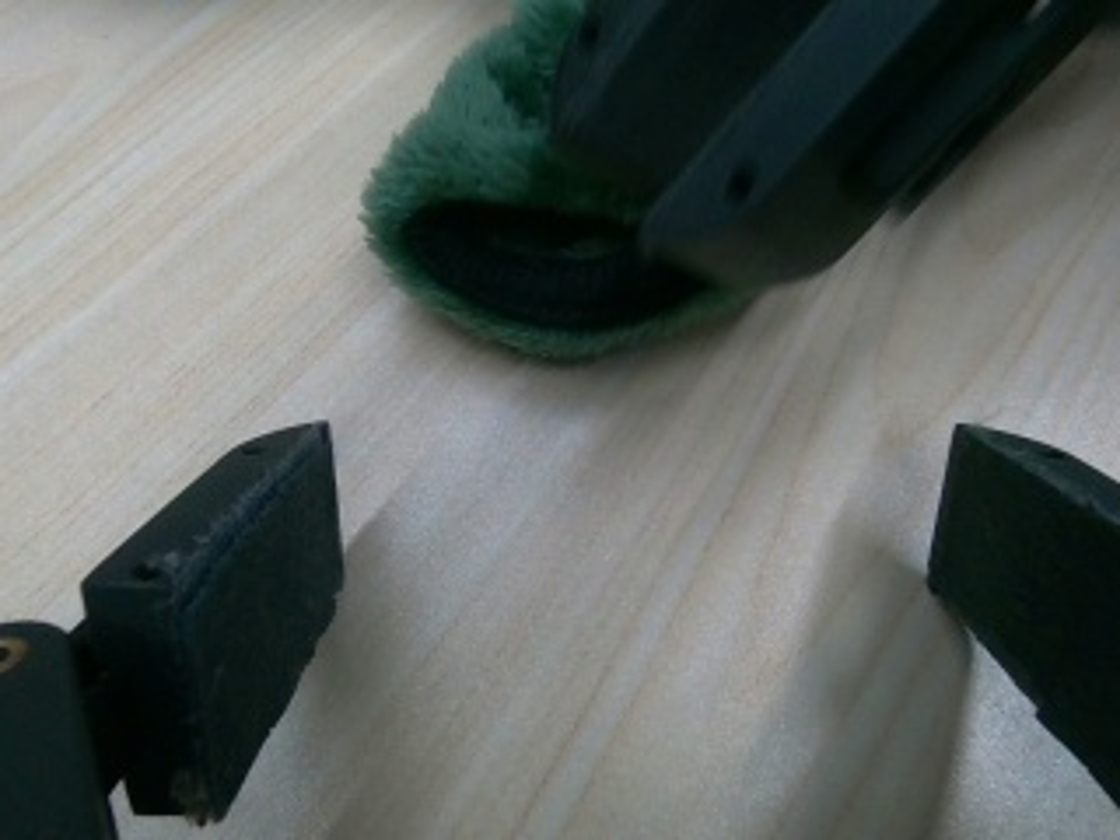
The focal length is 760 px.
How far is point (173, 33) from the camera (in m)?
0.158
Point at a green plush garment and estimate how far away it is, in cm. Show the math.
Pixel: (502, 229)
Edges: (448, 75), (607, 351)
Size in pixels = sqrt((607 - 448)^2 + (351 - 75)^2) = 319 px
Real size ≈ 4.5 cm
Distance from the camera = focal length * real size / size in pixels = 760 * 4.5 / 319 = 10.7 cm
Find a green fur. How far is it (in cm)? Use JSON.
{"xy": [470, 152], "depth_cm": 9.8}
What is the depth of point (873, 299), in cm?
12.6
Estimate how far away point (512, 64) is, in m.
0.108
